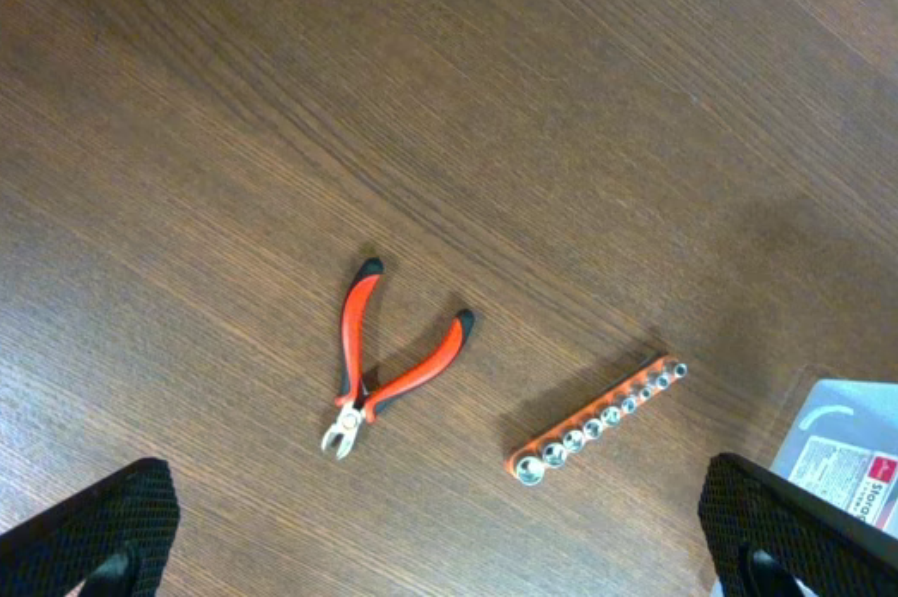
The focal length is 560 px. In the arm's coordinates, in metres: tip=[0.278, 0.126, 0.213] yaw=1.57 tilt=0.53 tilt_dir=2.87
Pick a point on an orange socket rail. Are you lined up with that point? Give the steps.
Orange socket rail: pixel (598, 421)
Where the gripper would land: (380, 367)
Offset right in the image ≈ 0.127 m
Offset up in the image ≈ -0.031 m
Image right, in the arm's axes = (cos(yaw), sin(yaw)) = (cos(1.57), sin(1.57)) = (0.001, 1.000)
Image up, in the arm's axes = (-sin(yaw), cos(yaw)) = (-1.000, 0.001)
Move = offset right × image right + offset up × image up = 0.127 × (0.001, 1.000) + (-0.031) × (-1.000, 0.001) = (0.031, 0.127) m
New position = tip + move = (0.278, 0.126) + (0.031, 0.127) = (0.309, 0.253) m
Distance to move = √(0.031² + 0.127²) = 0.131 m
Lined up (within 0.02 m)? 0.131 ≥ 0.02, so no
